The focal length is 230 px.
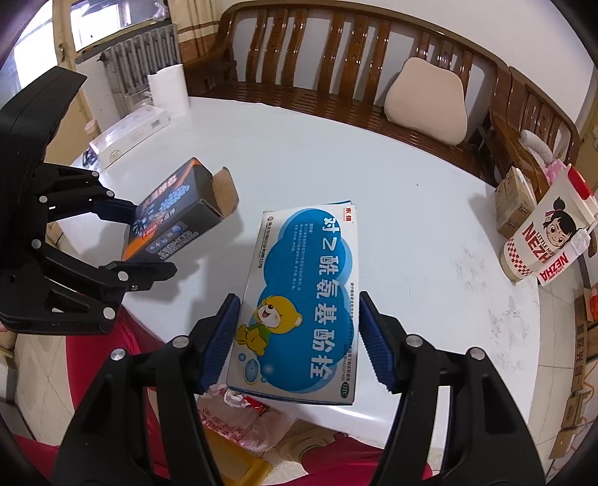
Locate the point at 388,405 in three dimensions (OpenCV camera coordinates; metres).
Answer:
(0.086, 0.157, 0.165)

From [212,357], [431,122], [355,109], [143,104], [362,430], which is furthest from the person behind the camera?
[355,109]

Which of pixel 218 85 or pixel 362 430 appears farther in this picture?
pixel 218 85

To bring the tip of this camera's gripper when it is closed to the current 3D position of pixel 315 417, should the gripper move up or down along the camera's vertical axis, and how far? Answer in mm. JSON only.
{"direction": "down", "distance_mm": 125}

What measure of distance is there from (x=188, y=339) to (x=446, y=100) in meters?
1.204

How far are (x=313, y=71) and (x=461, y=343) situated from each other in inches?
54.05

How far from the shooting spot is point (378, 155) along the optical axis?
37.1 cm

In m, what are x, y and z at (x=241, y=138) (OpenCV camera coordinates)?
(-0.106, -0.189, 0.383)

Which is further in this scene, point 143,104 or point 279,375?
point 143,104

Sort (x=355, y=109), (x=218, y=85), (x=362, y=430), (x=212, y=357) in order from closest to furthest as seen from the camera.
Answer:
(x=212, y=357), (x=362, y=430), (x=355, y=109), (x=218, y=85)

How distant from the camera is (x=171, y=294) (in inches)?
8.68

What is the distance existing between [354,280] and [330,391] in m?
0.053

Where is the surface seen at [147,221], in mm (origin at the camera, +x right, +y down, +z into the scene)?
(-99, -13, 127)

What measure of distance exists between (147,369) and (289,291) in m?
0.075

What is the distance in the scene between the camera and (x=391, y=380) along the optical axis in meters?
0.064

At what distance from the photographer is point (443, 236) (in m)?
0.275

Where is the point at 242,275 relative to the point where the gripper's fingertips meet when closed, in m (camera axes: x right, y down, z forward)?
(-0.061, 0.000, 0.109)

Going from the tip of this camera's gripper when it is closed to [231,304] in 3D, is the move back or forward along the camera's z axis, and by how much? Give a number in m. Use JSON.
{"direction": "back", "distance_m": 0.027}

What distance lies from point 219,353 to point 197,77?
1.425 metres

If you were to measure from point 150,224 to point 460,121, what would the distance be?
3.898 ft

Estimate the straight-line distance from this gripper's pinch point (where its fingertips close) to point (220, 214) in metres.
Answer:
0.071

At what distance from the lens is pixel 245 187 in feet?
1.017

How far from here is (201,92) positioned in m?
1.074

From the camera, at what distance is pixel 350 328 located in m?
0.094

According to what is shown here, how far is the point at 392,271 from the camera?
24.5 centimetres

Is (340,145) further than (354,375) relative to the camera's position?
Yes

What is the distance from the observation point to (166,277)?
0.141m
